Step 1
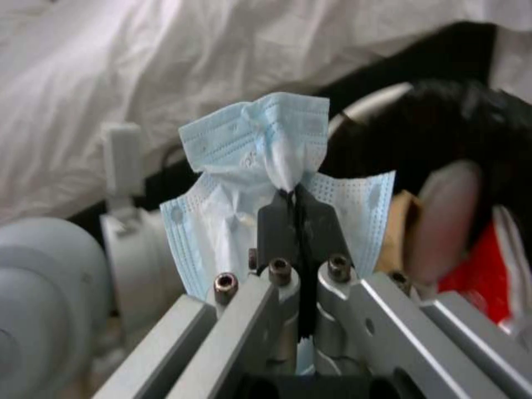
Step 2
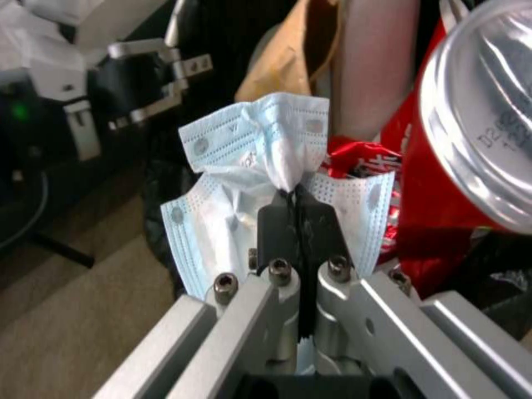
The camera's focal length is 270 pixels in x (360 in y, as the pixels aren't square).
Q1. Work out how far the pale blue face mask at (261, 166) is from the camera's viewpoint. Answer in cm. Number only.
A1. 13.7

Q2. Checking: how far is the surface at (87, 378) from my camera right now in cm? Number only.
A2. 69.1

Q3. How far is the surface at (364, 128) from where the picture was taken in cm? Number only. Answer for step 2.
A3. 24.2

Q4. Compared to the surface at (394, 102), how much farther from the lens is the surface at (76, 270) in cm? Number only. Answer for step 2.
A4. 60.6

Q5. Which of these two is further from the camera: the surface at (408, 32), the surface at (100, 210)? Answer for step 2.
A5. surface at (100, 210)

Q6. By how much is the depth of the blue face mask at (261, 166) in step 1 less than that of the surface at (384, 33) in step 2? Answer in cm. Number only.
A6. 6.4

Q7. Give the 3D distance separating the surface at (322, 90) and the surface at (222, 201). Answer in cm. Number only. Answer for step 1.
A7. 41.8

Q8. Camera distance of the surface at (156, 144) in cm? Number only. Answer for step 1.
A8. 54.3

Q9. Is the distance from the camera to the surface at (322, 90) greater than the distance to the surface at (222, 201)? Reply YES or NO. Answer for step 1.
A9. YES

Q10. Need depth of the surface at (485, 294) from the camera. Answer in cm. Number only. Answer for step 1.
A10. 27.4

